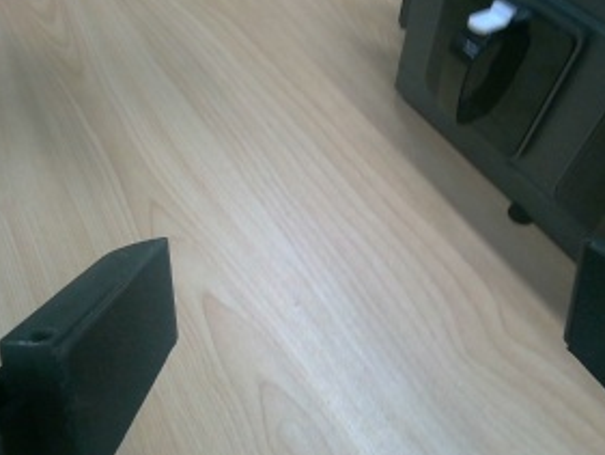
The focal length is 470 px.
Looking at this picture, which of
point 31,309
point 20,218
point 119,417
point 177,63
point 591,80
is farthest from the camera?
point 177,63

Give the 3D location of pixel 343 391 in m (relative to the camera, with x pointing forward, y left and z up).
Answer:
(0.232, -0.021, -0.081)

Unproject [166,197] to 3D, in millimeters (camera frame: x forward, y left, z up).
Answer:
(304, 86, 19)

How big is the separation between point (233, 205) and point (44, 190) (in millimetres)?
121

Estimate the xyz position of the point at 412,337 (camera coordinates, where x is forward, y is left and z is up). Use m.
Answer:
(0.249, -0.059, -0.059)

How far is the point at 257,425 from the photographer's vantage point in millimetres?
222

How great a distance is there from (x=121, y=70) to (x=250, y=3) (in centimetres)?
14.4

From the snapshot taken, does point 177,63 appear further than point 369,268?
Yes

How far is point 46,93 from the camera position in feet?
1.188

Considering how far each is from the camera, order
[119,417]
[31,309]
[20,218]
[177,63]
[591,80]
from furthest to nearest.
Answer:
[177,63]
[20,218]
[31,309]
[591,80]
[119,417]

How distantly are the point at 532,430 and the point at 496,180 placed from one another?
0.518 feet

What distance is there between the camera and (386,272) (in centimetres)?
27.2

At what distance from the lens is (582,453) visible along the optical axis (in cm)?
21.4

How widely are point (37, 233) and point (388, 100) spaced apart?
260mm

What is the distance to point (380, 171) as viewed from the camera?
0.320m

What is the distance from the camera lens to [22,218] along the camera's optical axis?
29.3cm

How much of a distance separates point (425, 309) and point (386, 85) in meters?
0.199

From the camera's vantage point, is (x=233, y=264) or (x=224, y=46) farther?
(x=224, y=46)

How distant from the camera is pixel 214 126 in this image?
0.344 meters

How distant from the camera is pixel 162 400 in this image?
229mm

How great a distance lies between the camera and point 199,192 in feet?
1.006

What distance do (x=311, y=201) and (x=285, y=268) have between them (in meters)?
0.052

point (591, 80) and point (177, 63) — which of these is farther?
point (177, 63)
